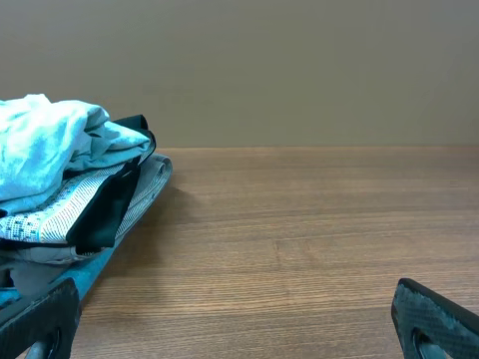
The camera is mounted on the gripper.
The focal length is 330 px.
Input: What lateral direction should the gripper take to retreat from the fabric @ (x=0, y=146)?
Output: right
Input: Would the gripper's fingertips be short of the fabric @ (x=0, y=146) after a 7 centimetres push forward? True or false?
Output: true
